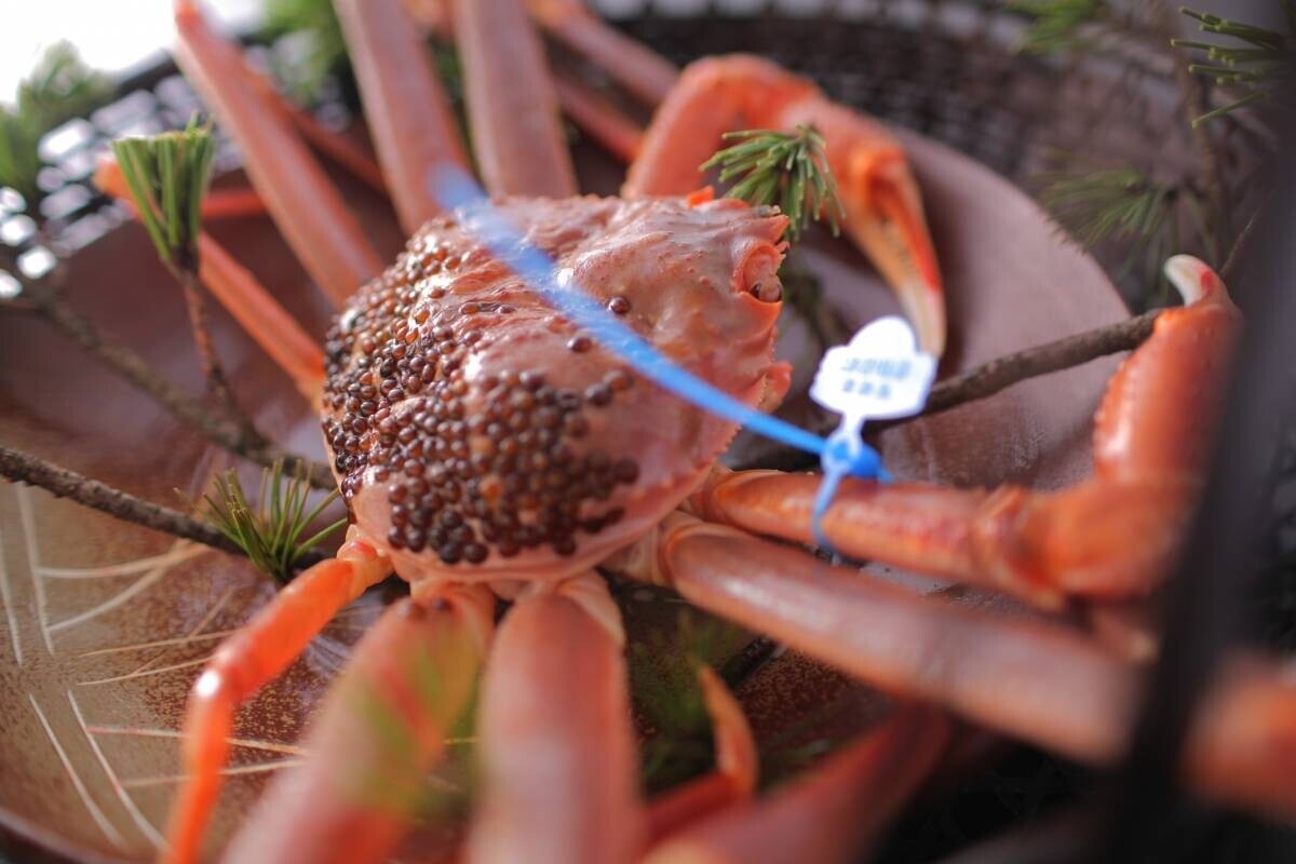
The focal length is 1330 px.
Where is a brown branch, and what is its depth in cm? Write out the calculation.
Location: (998, 380)
Edge pixels: (738, 469), (1161, 310)
Span in pixels = √((1161 − 738)² + (469 − 310)²) = 452 px
Real span ≈ 12.3 cm
Distance = focal length × real span ÷ span in pixels = 1330 × 12.3 ÷ 452 = 36.2 cm
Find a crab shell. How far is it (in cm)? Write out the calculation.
Location: (540, 391)
Edge pixels: (346, 500), (782, 247)
Span in pixels = √((782 − 346)² + (500 − 247)²) = 504 px
Real span ≈ 12.8 cm
Distance = focal length × real span ÷ span in pixels = 1330 × 12.8 ÷ 504 = 33.8 cm
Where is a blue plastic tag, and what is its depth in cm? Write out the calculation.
Location: (864, 397)
Edge pixels: (815, 538), (901, 318)
Span in pixels = √((901 − 815)² + (538 − 318)²) = 236 px
Real span ≈ 5.8 cm
Distance = focal length × real span ÷ span in pixels = 1330 × 5.8 ÷ 236 = 32.7 cm
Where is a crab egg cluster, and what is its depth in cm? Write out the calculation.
Location: (464, 422)
Edge pixels: (350, 309), (578, 534)
Span in pixels = √((578 − 350)² + (534 − 309)²) = 320 px
Real span ≈ 8.0 cm
Distance = focal length × real span ÷ span in pixels = 1330 × 8.0 ÷ 320 = 33.2 cm
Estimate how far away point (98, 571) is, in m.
0.396
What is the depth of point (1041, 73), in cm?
49.9
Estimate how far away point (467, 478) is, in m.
0.324
